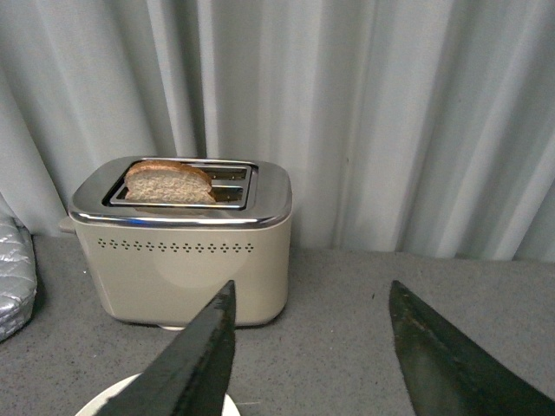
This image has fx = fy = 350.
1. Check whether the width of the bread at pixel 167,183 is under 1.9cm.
Nope.
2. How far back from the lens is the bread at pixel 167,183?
Approx. 36.9cm.
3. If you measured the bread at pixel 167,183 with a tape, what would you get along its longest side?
Approx. 9.0cm.
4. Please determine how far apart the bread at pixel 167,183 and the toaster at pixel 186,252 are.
Approx. 7.8cm.
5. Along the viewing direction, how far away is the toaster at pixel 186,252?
Approx. 37.6cm.
